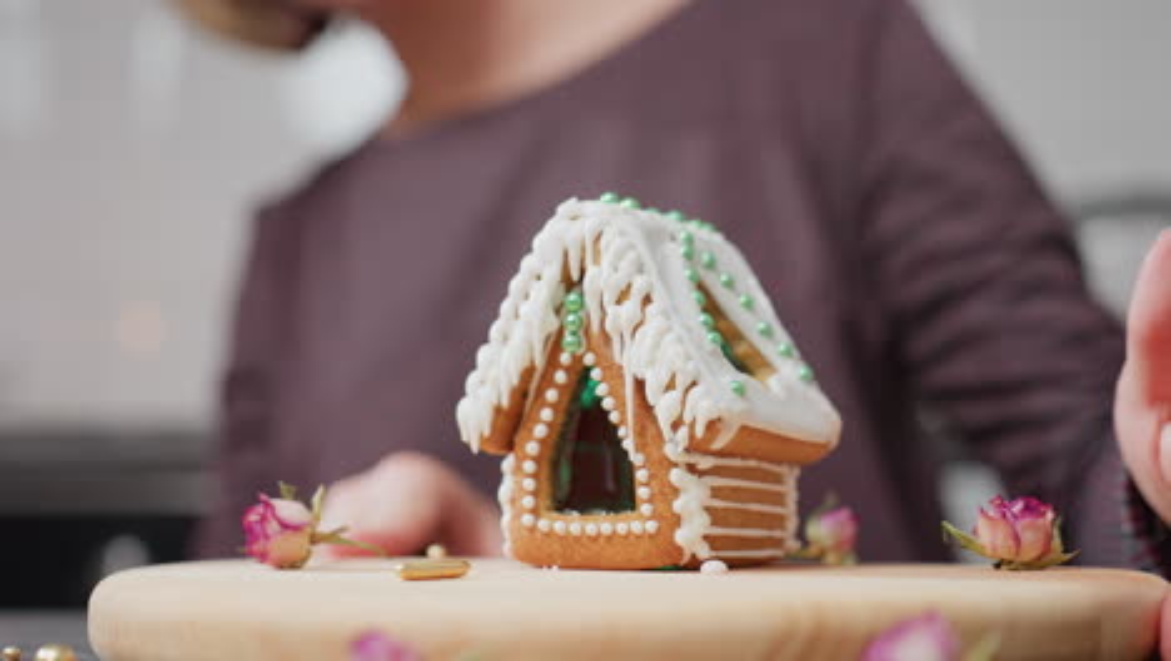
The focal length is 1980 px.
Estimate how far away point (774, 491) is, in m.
0.598
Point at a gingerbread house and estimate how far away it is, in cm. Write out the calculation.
Location: (644, 399)
Endpoints: (559, 209), (734, 564)
Size in the image = √((734 − 559)² + (564 − 209)²) = 396 px
Physical size ≈ 11.5 cm
Depth = focal length × physical size ÷ size in the image = 1980 × 11.5 ÷ 396 = 57.5 cm
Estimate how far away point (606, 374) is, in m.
0.573
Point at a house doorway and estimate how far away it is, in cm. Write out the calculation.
Location: (591, 459)
Endpoints: (581, 376), (596, 512)
Size in the image = √((596 − 581)² + (512 − 376)²) = 137 px
Physical size ≈ 4.1 cm
Depth = focal length × physical size ÷ size in the image = 1980 × 4.1 ÷ 137 = 59.3 cm
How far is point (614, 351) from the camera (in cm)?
57.0
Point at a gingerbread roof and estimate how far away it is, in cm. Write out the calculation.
Location: (651, 329)
Endpoints: (511, 284), (836, 414)
Size in the image = √((836 − 511)² + (414 − 284)²) = 350 px
Physical size ≈ 10.1 cm
Depth = focal length × physical size ÷ size in the image = 1980 × 10.1 ÷ 350 = 57.1 cm
